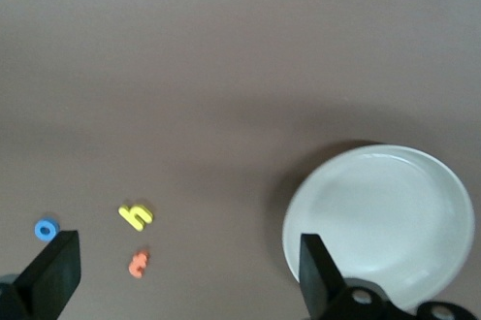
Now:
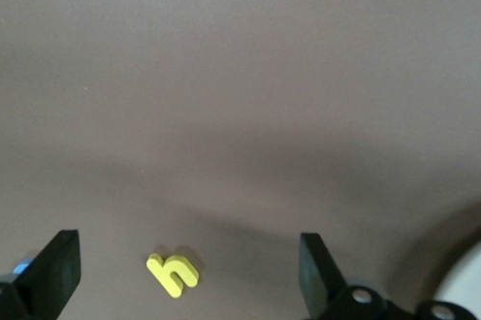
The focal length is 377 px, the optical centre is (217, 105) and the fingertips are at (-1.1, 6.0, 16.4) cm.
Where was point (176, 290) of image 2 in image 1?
[139, 226]
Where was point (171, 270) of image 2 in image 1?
[134, 214]
